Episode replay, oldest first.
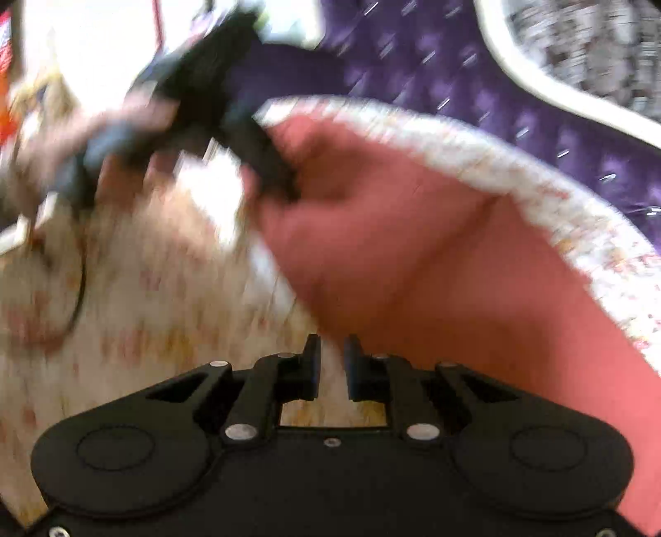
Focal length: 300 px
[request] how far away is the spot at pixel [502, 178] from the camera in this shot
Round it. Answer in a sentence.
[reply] Measured from the camera, the spot at pixel [502, 178] is 40 centimetres away.
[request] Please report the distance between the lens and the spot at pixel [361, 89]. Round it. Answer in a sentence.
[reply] From the lens, the spot at pixel [361, 89] is about 69 centimetres away.
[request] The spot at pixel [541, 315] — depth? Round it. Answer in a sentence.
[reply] Measured from the camera, the spot at pixel [541, 315] is 19 centimetres away.
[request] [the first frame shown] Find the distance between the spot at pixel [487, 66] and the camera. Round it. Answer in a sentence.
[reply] The distance between the lens and the spot at pixel [487, 66] is 50 centimetres.
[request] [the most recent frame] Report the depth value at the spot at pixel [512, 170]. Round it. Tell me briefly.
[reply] The depth of the spot at pixel [512, 170] is 43 centimetres.
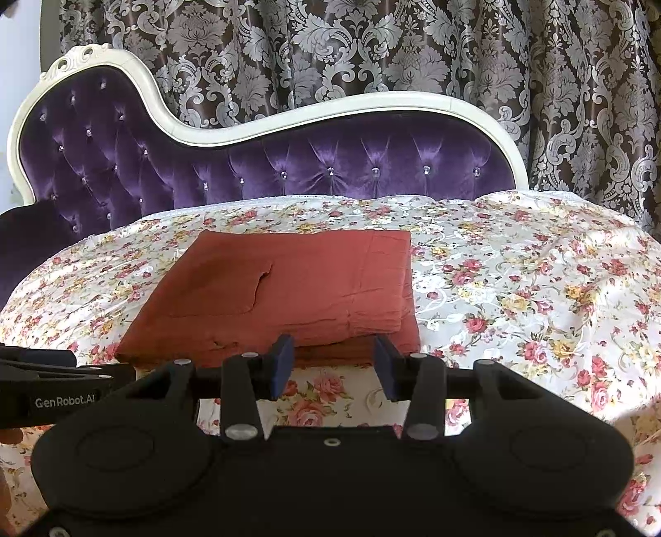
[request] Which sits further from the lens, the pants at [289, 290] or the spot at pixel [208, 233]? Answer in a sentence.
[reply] Out of the spot at pixel [208, 233] and the pants at [289, 290], the one further from the camera is the spot at pixel [208, 233].
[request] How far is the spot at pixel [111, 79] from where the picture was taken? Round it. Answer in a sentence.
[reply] The spot at pixel [111, 79] appears at a camera distance of 55 centimetres.
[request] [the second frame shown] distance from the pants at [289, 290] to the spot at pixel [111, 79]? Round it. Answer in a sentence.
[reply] As the crow flies, the pants at [289, 290] to the spot at pixel [111, 79] is 80 centimetres.
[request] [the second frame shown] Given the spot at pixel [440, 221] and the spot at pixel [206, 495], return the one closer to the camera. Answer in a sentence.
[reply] Of the spot at pixel [440, 221] and the spot at pixel [206, 495], the camera is closer to the spot at pixel [206, 495].
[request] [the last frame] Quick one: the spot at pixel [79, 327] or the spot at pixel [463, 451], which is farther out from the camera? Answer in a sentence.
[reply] Between the spot at pixel [463, 451] and the spot at pixel [79, 327], the object deeper in the scene is the spot at pixel [79, 327].
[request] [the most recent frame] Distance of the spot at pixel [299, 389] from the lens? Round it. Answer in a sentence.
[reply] Along the camera's viewing axis, the spot at pixel [299, 389] is 25 centimetres out.
